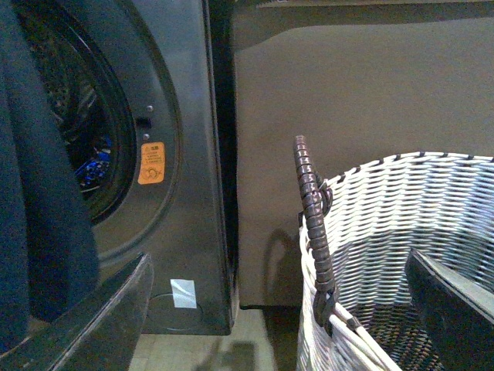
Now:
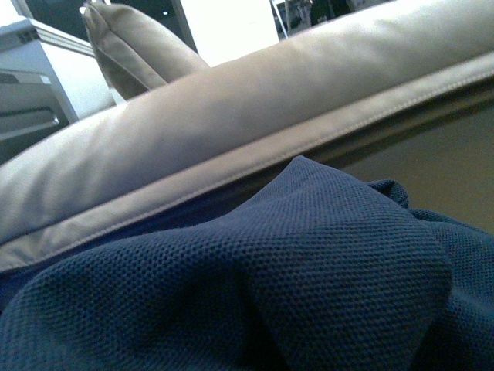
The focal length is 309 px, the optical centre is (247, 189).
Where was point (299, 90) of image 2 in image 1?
out of view
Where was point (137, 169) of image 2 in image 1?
out of view
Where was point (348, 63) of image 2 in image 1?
out of view
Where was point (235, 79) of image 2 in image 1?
out of view
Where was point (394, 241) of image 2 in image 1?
moved
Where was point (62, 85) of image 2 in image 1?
out of view
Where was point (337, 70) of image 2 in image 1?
out of view
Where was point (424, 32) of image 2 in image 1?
out of view
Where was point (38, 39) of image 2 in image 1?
out of view
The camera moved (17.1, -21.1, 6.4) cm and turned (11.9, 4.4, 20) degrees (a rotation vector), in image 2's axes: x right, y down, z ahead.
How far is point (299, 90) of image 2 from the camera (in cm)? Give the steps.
In image 1: out of view, so can't triangulate
Estimated depth ≈ 25.6 cm
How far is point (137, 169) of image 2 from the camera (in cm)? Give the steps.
In image 1: out of view, so can't triangulate
Estimated depth ≈ 26.5 cm
